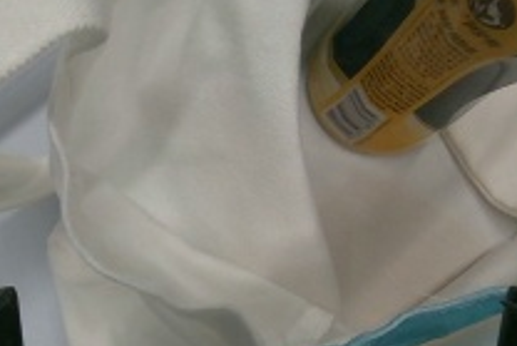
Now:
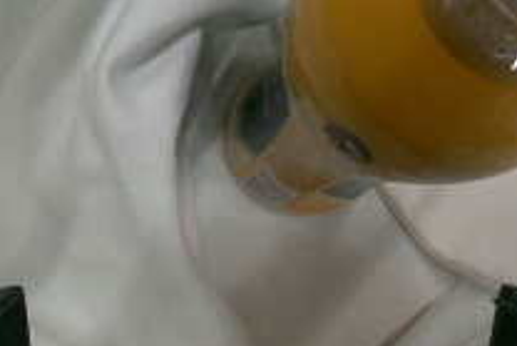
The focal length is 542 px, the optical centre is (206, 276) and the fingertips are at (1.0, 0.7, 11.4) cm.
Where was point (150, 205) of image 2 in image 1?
[274, 85]
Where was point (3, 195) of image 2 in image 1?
[112, 93]
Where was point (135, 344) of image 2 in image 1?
[234, 237]
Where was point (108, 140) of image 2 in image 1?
[238, 22]
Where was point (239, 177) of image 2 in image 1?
[320, 111]
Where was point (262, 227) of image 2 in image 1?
[335, 161]
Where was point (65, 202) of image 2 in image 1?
[179, 93]
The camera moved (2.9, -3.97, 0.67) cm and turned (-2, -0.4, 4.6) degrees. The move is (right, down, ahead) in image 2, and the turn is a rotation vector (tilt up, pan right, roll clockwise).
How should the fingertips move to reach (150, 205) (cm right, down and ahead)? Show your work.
In image 1: (274, 85)
Lens distortion: small
Corrected for the turn = (274, 85) rotated by (2, 0.4, -4.6) degrees = (262, 58)
Parallax in y = 58 − 205 = -147 px
Pixels from centre = 58 − 276 = -218 px
Depth = (focal length × move down − pixels from centre × move ahead) ÷ parallax = (542 × (-3.97) − (-218) × 0.67) ÷ (-147) = (-2151.74 − (-146.06)) ÷ (-147) = -2005.68 ÷ (-147) = 13.6 cm
Right of the camera = (x − centre x) × depth ÷ focal length = (150 − 206) × 13.6 ÷ 542 = -1.4 cm
Down from the camera = (y − centre y) × depth ÷ focal length = (205 − 276) × 13.6 ÷ 542 = -1.8 cm
Offset = (right, down, depth) − fingertips = (-1.4, -1.8, 13.6) − (1.0, 0.7, 11.4) = (-2.4, -2.5, 2.2) cm
Would closing now pinch that exact spot? no
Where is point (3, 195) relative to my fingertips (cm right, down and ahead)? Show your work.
In image 1: (112, 93)
Lens distortion: small
Corrected for the turn = (112, 93) rotated by (2, 0.4, -4.6) degrees = (99, 80)
Parallax in y = 80 − 195 = -115 px
Pixels from centre = 80 − 276 = -196 px
Depth = (focal length × move down − pixels from centre × move ahead) ÷ parallax = (542 × (-3.97) − (-196) × 0.67) ÷ (-115) = (-2151.74 − (-131.32)) ÷ (-115) = -2020.42 ÷ (-115) = 17.6 cm
Right of the camera = (x − centre x) × depth ÷ focal length = (3 − 206) × 17.6 ÷ 542 = -6.6 cm
Down from the camera = (y − centre y) × depth ÷ focal length = (195 − 276) × 17.6 ÷ 542 = -2.6 cm
Offset = (right, down, depth) − fingertips = (-6.6, -2.6, 17.6) − (1.0, 0.7, 11.4) = (-7.6, -3.3, 6.2) cm
Would closing now pinch that exact spot? no
